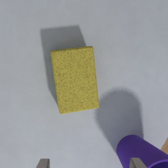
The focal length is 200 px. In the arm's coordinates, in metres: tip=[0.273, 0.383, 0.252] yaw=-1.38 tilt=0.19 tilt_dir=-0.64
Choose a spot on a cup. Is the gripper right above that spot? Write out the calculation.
Cup: pixel (145, 153)
Spot straight below the gripper: (60, 93)
Offset right in the picture ≈ 0.112 m
Offset up in the picture ≈ -0.082 m
Picture right, in the arm's axes = (cos(yaw), sin(yaw)) = (cos(-1.38), sin(-1.38)) = (0.190, -0.982)
Picture up, in the arm's axes = (-sin(yaw), cos(yaw)) = (0.982, 0.190)
Move = offset right · picture right + offset up · picture up = 0.112 · (0.190, -0.982) + (-0.082) · (0.982, 0.190) = (-0.059, -0.126) m
Goal = tip + move = (0.273, 0.383) + (-0.059, -0.126) = (0.214, 0.257) m
Distance to move = √((-0.059)² + (-0.126)²) = 0.139 m
Lined up (within 0.02 m)? 0.139 ≥ 0.02, so no
